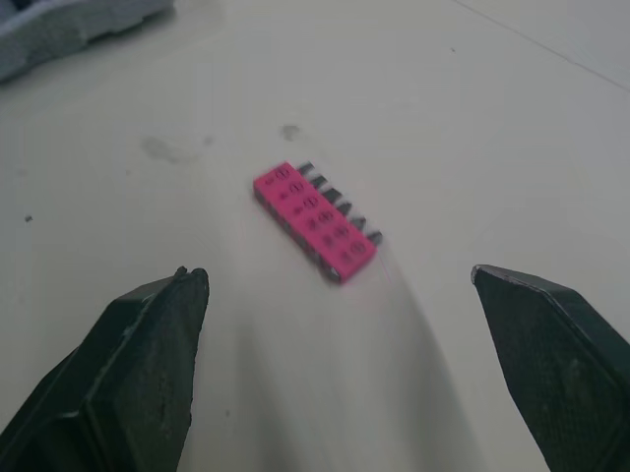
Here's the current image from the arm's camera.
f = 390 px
**Question:** Figure out the depth difference between the point at (310, 127) and the closer pink bit holder at (315, 222)
Measure in inches.
**Answer:** 1.5

**Question:** Figure out the depth difference between the point at (300, 255) and the closer point at (422, 452)
Measure in inches.
**Answer:** 1.3

**Question:** Figure out the depth difference between the point at (341, 452) and the closer point at (515, 383)
Measure in inches.
**Answer:** 1.0

**Question:** Measure the straight-line distance from the point at (341, 452) to the pink bit holder at (315, 222). Measure in inches.
**Answer:** 2.9

